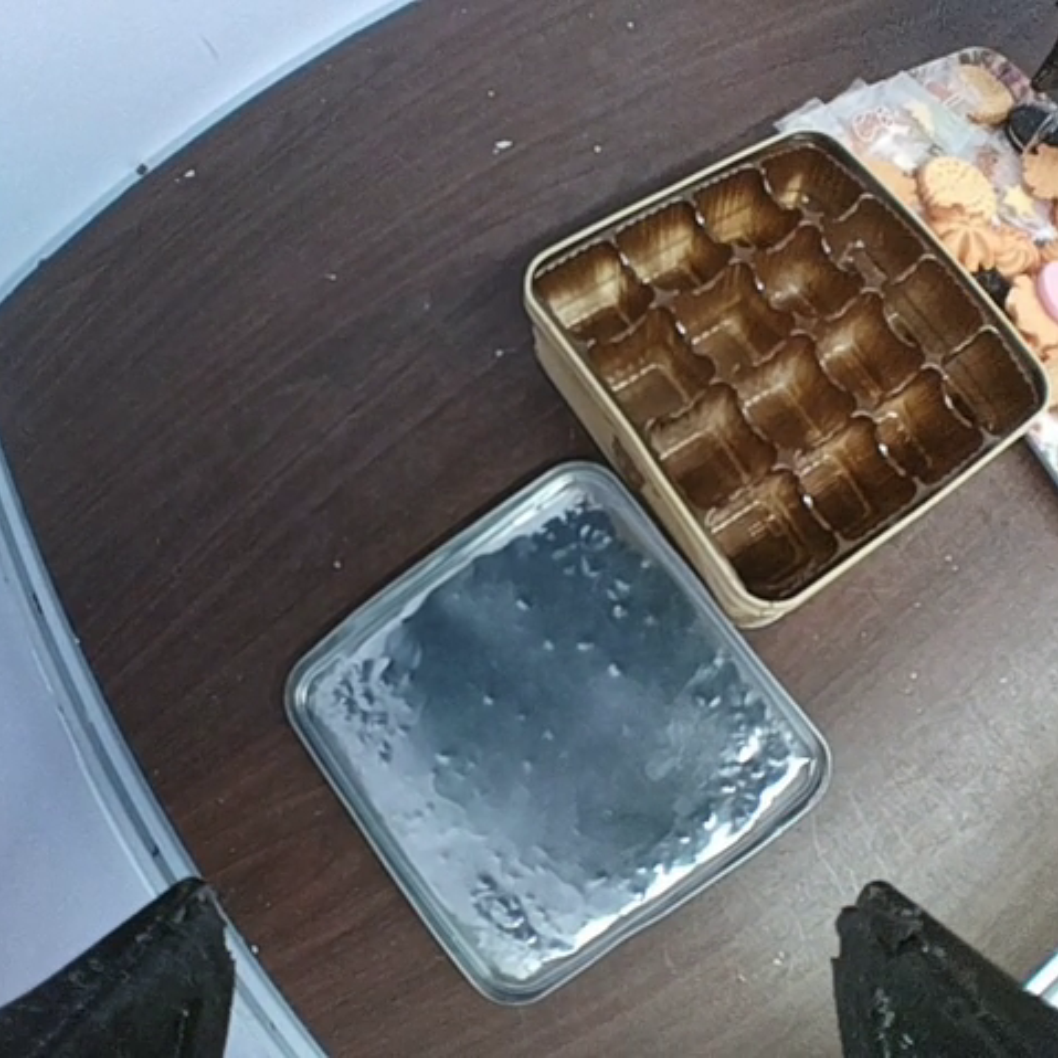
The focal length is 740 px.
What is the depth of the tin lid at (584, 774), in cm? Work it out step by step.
Actual span: about 19.2 cm
Edge pixels: (430, 557), (677, 905)
Span in pixels = sqrt((677 - 430)^2 + (905 - 557)^2) = 427 px
Distance = focal length * actual span / span in pixels = 740 * 19.2 / 427 = 33.3 cm
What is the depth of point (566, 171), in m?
0.382
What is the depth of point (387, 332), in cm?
37.3
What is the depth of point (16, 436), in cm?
39.6
